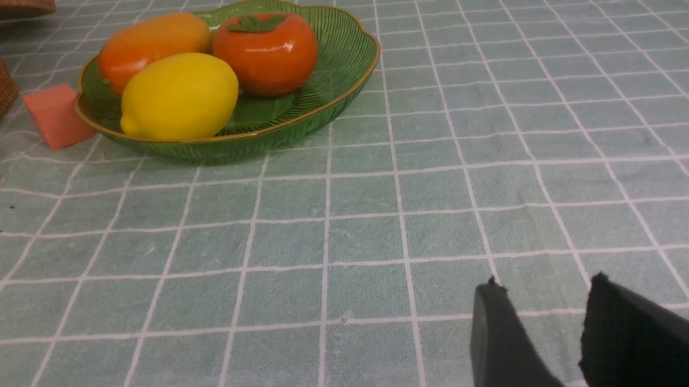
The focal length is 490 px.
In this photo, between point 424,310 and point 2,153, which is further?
point 2,153

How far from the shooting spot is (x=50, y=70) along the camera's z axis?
513 millimetres

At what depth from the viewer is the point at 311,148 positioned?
37.4cm

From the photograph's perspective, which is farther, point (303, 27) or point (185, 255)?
point (303, 27)

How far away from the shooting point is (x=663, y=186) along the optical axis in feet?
1.03

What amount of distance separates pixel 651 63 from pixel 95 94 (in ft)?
1.57

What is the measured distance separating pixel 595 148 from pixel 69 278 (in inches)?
13.98

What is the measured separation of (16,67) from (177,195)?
333 millimetres

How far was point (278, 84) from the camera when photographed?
40.5cm

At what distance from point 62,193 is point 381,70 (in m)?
0.28

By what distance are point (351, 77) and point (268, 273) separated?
0.682 feet

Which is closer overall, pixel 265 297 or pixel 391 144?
pixel 265 297

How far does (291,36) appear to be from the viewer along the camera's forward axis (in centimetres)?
39.3

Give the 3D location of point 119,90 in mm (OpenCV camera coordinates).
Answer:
(-194, -93, 406)

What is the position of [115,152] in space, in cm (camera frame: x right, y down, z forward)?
(-18.9, -4.0, 38.8)

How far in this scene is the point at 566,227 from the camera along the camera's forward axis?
0.968ft

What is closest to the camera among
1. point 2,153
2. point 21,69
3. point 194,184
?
point 194,184

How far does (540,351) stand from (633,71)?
0.988 ft

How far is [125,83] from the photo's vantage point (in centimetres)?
39.8

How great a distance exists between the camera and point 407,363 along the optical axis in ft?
0.78

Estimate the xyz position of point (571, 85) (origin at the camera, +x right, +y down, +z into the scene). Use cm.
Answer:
(18.3, -9.9, 41.3)

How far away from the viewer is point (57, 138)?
393 millimetres

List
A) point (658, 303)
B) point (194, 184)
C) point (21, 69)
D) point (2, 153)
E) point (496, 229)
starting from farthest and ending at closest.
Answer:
point (21, 69), point (2, 153), point (194, 184), point (496, 229), point (658, 303)
